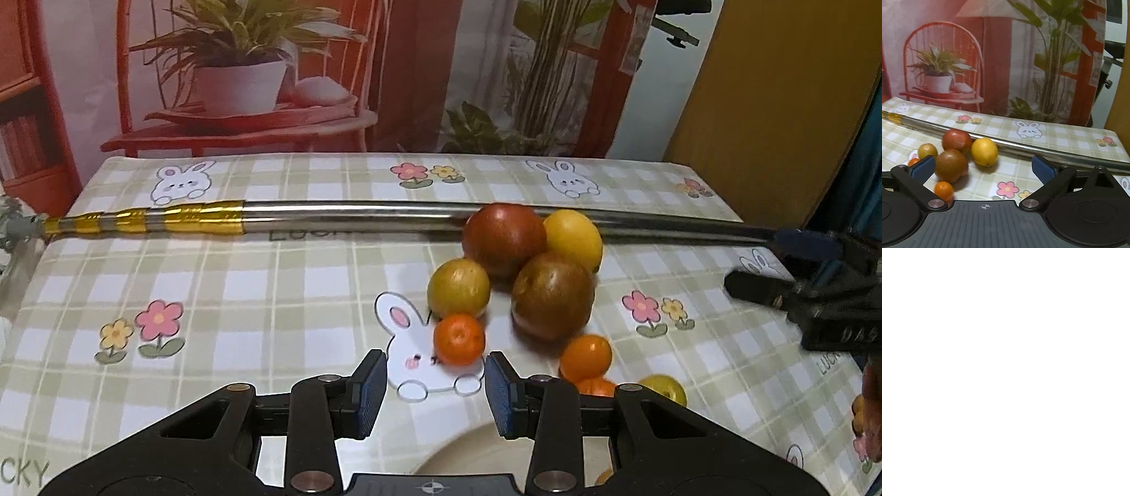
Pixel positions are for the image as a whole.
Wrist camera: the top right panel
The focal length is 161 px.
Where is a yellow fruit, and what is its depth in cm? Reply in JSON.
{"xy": [984, 151], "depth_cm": 32.2}
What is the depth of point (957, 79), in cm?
71.2
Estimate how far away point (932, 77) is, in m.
0.73
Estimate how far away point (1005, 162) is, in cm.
34.7
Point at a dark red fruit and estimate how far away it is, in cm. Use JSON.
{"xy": [956, 141], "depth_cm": 33.8}
